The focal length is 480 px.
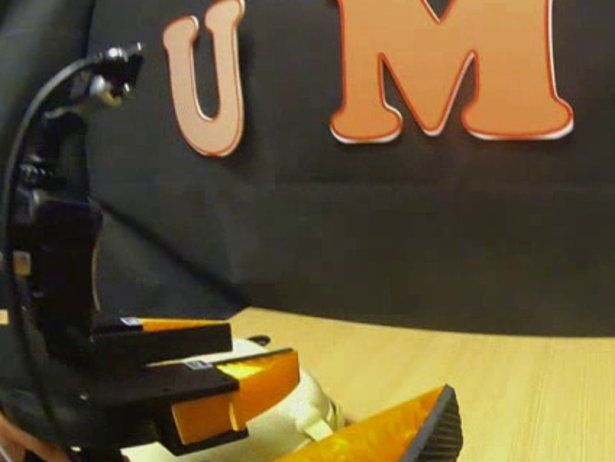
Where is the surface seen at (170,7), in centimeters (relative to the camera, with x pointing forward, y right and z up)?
(79.9, -31.7, 44.4)

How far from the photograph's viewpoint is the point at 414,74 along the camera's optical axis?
588 millimetres

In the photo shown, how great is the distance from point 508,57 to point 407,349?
0.557 meters

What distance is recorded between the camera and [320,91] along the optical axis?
0.678 metres

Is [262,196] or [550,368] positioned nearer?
[550,368]

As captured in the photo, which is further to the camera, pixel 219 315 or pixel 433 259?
pixel 219 315

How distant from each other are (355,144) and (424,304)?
11.75 inches

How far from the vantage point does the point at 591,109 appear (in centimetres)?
49.0

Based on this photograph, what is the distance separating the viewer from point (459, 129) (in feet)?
1.926

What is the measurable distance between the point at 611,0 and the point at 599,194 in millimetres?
290

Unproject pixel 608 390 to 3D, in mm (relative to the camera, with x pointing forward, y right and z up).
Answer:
(527, 390, -260)

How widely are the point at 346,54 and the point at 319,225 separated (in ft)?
0.968

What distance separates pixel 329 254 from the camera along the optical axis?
0.778 metres

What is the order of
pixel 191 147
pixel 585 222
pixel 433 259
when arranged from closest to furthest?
pixel 585 222 < pixel 433 259 < pixel 191 147

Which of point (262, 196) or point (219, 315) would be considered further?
point (219, 315)

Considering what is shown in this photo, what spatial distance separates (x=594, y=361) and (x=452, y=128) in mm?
449

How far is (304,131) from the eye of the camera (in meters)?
0.716

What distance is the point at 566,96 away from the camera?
1.639 feet

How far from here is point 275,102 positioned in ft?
2.382

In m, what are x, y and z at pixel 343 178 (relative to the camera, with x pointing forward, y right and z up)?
(0.708, 0.053, 0.087)

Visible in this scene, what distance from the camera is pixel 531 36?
49.4cm

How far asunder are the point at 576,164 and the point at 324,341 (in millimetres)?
576

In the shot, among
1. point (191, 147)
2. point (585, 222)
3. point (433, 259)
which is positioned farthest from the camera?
point (191, 147)
